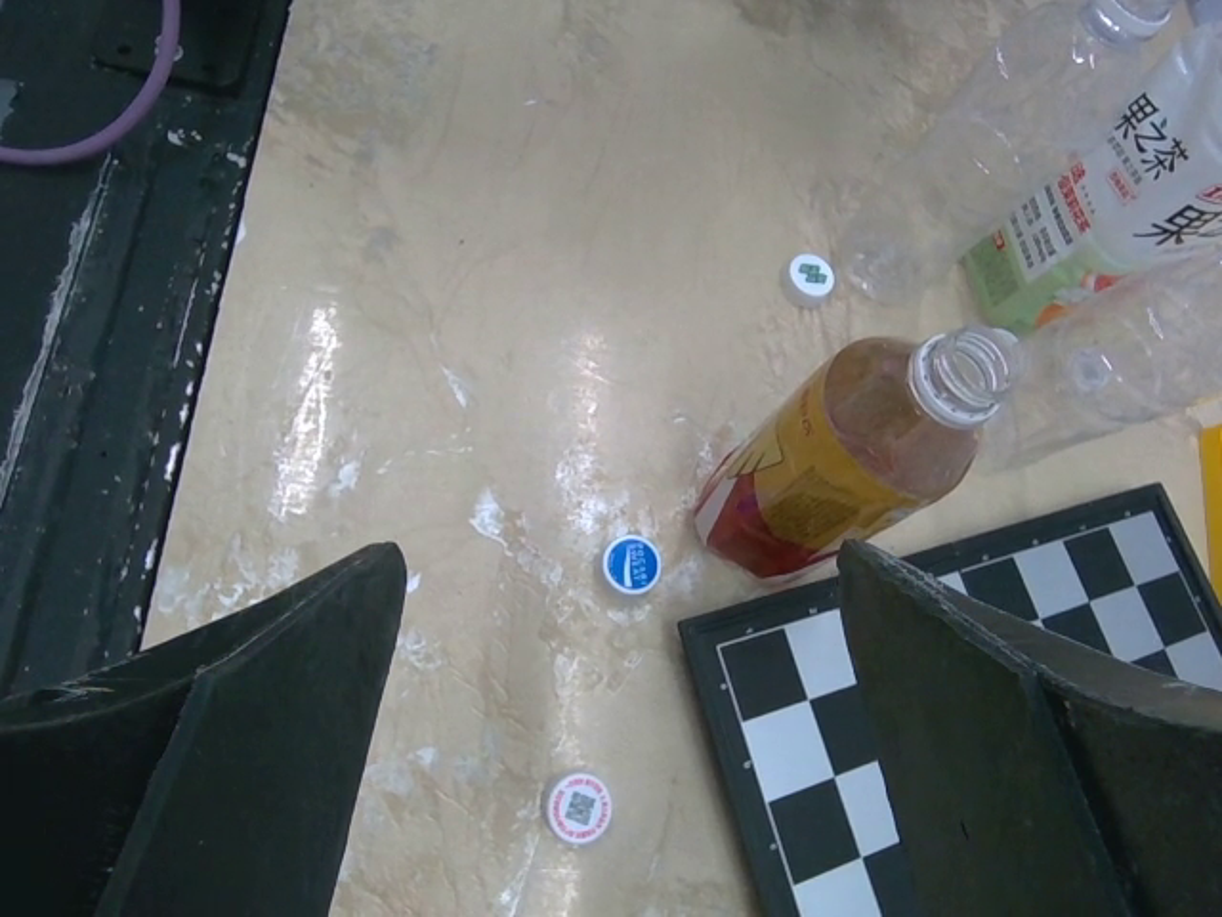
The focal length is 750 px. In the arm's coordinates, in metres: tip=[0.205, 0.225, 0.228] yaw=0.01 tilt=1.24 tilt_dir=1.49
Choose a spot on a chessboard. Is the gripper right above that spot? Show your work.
Chessboard: at (1104, 574)
Going straight down, the gripper lands at: (511, 666)
Gap right in the image ≈ 0.323 m
Gap up in the image ≈ 0.054 m
Image right, in the arm's axes = (cos(yaw), sin(yaw)) = (cos(0.01), sin(0.01)) = (1.000, 0.010)
Image up, in the arm's axes = (-sin(yaw), cos(yaw)) = (-0.010, 1.000)
Move = gap right * image right + gap up * image up = 0.323 * (1.000, 0.010) + 0.054 * (-0.010, 1.000) = (0.322, 0.057) m
Goal = tip + move = (0.205, 0.225) + (0.322, 0.057) = (0.527, 0.282) m
Distance to move = sqrt(0.322^2 + 0.057^2) = 0.327 m
Lined up (within 0.02 m)? 0.327 >= 0.02, so no
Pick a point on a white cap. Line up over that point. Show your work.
White cap: at (579, 801)
Going straight down, the gripper lands at: (511, 666)
Gap right in the image ≈ 0.031 m
Gap up in the image ≈ -0.057 m
Image right, in the arm's axes = (cos(yaw), sin(yaw)) = (cos(0.01), sin(0.01)) = (1.000, 0.010)
Image up, in the arm's axes = (-sin(yaw), cos(yaw)) = (-0.010, 1.000)
Move = gap right * image right + gap up * image up = 0.031 * (1.000, 0.010) + (-0.057) * (-0.010, 1.000) = (0.032, -0.057) m
Goal = tip + move = (0.205, 0.225) + (0.032, -0.057) = (0.237, 0.168) m
Distance to move = sqrt(0.032^2 + (-0.057)^2) = 0.065 m
Lined up before moving (within 0.02 m)? 0.065 >= 0.02, so no
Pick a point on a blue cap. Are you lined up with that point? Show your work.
Blue cap: at (631, 558)
Going straight down, the gripper lands at: (511, 666)
Gap right in the image ≈ 0.052 m
Gap up in the image ≈ 0.049 m
Image right, in the arm's axes = (cos(yaw), sin(yaw)) = (cos(0.01), sin(0.01)) = (1.000, 0.010)
Image up, in the arm's axes = (-sin(yaw), cos(yaw)) = (-0.010, 1.000)
Move = gap right * image right + gap up * image up = 0.052 * (1.000, 0.010) + 0.049 * (-0.010, 1.000) = (0.052, 0.050) m
Goal = tip + move = (0.205, 0.225) + (0.052, 0.050) = (0.257, 0.275) m
Distance to move = sqrt(0.052^2 + 0.050^2) = 0.072 m
Lined up (within 0.02 m)? 0.072 >= 0.02, so no
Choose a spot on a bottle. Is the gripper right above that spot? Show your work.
Bottle: at (875, 438)
Going straight down, the gripper lands at: (511, 666)
Gap right in the image ≈ 0.105 m
Gap up in the image ≈ 0.063 m
Image right, in the arm's axes = (cos(yaw), sin(yaw)) = (cos(0.01), sin(0.01)) = (1.000, 0.010)
Image up, in the arm's axes = (-sin(yaw), cos(yaw)) = (-0.010, 1.000)
Move = gap right * image right + gap up * image up = 0.105 * (1.000, 0.010) + 0.063 * (-0.010, 1.000) = (0.104, 0.064) m
Goal = tip + move = (0.205, 0.225) + (0.104, 0.064) = (0.309, 0.289) m
Distance to move = sqrt(0.104^2 + 0.064^2) = 0.122 m
Lined up (within 0.02 m)? 0.122 >= 0.02, so no
